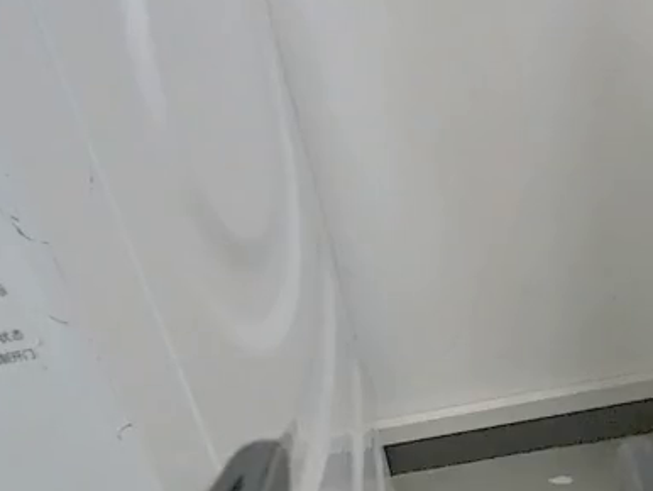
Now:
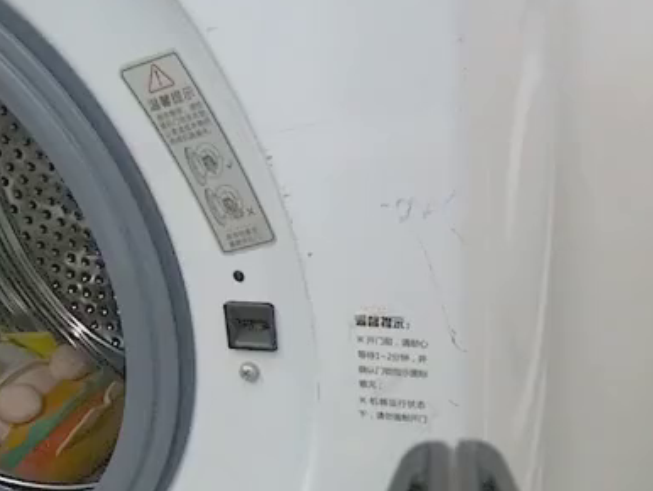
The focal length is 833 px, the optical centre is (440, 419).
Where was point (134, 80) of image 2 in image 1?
out of view
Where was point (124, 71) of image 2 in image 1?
out of view
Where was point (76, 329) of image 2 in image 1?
out of view
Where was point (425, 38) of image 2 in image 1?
out of view
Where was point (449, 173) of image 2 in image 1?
out of view
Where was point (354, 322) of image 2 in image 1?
out of view
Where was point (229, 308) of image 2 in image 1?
out of view
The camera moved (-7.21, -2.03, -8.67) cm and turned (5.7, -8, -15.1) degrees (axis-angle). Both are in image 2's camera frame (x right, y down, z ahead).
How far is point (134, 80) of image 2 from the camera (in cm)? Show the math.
Same point in image 1: out of view, so can't triangulate
Depth ≈ 32.9 cm
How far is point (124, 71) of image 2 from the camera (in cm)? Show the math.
Same point in image 1: out of view, so can't triangulate
Depth ≈ 32.8 cm
